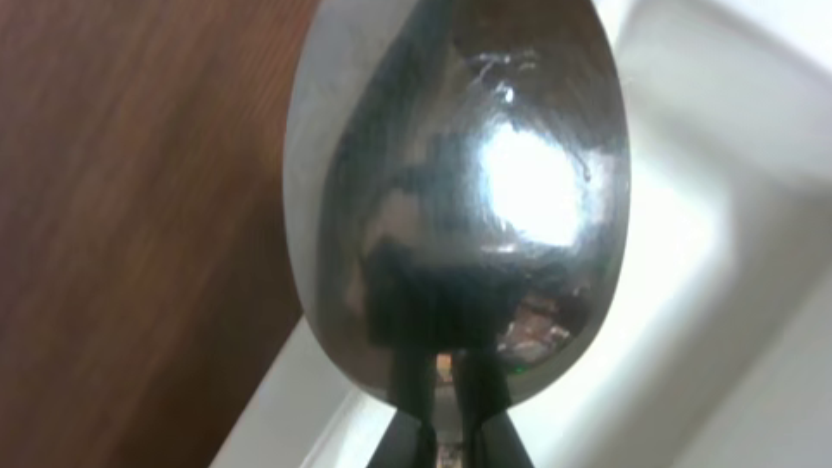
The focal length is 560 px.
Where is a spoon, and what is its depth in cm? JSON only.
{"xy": [458, 142], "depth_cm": 7.4}
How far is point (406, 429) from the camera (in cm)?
7.6
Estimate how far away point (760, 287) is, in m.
0.148
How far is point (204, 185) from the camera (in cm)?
18.8
